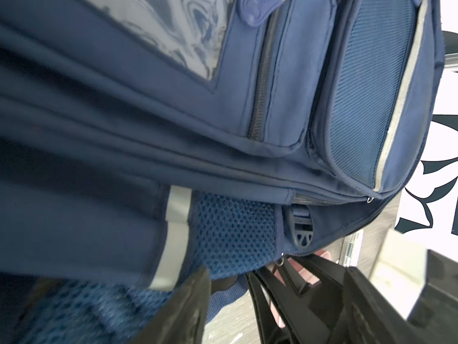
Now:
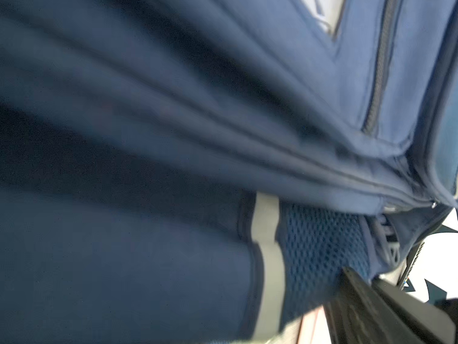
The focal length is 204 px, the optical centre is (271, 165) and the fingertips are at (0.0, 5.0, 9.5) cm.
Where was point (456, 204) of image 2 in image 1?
[380, 196]
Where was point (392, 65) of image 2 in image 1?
[274, 90]
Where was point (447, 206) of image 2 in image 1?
[377, 199]
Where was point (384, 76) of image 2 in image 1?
[266, 97]
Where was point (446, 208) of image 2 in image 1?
[380, 201]
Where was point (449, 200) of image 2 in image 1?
[369, 193]
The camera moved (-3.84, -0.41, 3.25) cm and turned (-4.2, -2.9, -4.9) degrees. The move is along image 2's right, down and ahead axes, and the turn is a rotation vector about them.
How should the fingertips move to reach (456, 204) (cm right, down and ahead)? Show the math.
Match in image 1: (380, 196)
Lens distortion: small
Without the rotation = (380, 196) rotated by (4.2, 2.9, 4.9) degrees = (390, 191)
Shift in x = 390 - 456 = -66 px
Pixels from centre = 390 - 271 = 119 px
Depth = (focal length * move right - pixels from centre * move ahead) / shift = (204 * (-3.84) - 119 * 3.25) / (-66) = (-783.36 - 386.75) / (-66) = -1170.11 / (-66) = 17.7 cm
Right of the camera ~ 16.1 cm
Down from the camera ~ 3.2 cm
Offset = (right, down, depth) - fingertips = (16.1, 3.2, 17.7) - (0.0, 5.0, 9.5) = (16.1, -1.8, 8.2) cm
Would closing now pinch that exact spot? no
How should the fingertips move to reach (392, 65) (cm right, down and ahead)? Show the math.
Match in image 1: (274, 90)
Lens distortion: small
Without the rotation = (274, 90) rotated by (4.2, 2.9, 4.9) degrees = (292, 73)
Shift in x = 292 - 392 = -100 px
Pixels from centre = 292 - 271 = 21 px
Depth = (focal length * move right - pixels from centre * move ahead) / shift = (204 * (-3.84) - 21 * 3.25) / (-100) = (-783.36 - 68.25) / (-100) = -851.61 / (-100) = 8.5 cm
Right of the camera ~ 5.0 cm
Down from the camera ~ -3.9 cm
Offset = (right, down, depth) - fingertips = (5.0, -3.9, 8.5) - (0.0, 5.0, 9.5) = (5.0, -8.9, -1.0) cm
Would closing now pinch that exact spot? no
